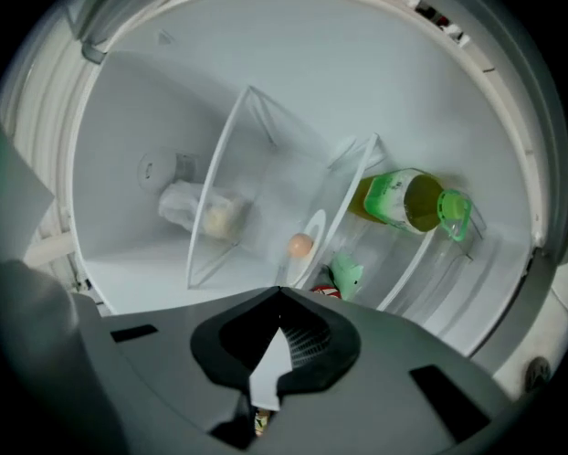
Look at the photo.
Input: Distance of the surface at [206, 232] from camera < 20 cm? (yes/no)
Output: No
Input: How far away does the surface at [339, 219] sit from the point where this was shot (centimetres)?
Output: 18.5 cm
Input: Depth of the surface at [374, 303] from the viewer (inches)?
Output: 15.5 in
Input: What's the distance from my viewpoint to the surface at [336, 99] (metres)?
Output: 0.125 m
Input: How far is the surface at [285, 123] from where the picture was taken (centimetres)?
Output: 24.4 cm
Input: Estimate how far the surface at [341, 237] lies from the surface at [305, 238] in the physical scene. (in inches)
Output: 10.8 in
